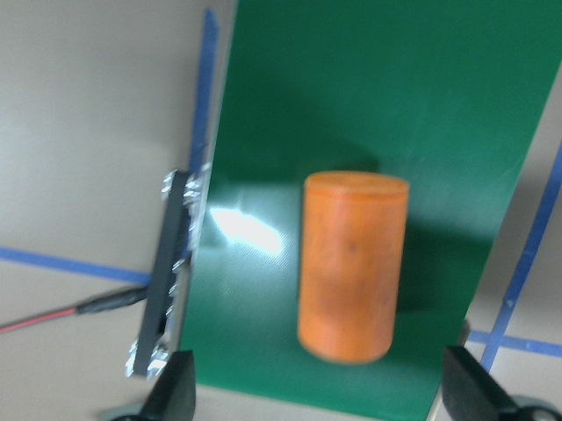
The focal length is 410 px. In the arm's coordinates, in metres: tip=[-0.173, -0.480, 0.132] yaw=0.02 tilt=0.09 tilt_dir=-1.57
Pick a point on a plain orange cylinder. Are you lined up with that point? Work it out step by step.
Plain orange cylinder: at (353, 262)
Going straight down, the gripper lands at: (309, 315)
Offset right in the image ≈ 0.019 m
Offset up in the image ≈ 0.030 m
Image right, in the arm's axes = (cos(yaw), sin(yaw)) = (cos(0.02), sin(0.02)) = (1.000, 0.020)
Image up, in the arm's axes = (-sin(yaw), cos(yaw)) = (-0.020, 1.000)
Move = offset right × image right + offset up × image up = 0.019 × (1.000, 0.020) + 0.030 × (-0.020, 1.000) = (0.018, 0.030) m
New position = tip + move = (-0.173, -0.480) + (0.018, 0.030) = (-0.155, -0.450) m
Distance to move = √(0.018² + 0.030²) = 0.035 m
Lined up (within 0.02 m)? 0.035 ≥ 0.02, so no
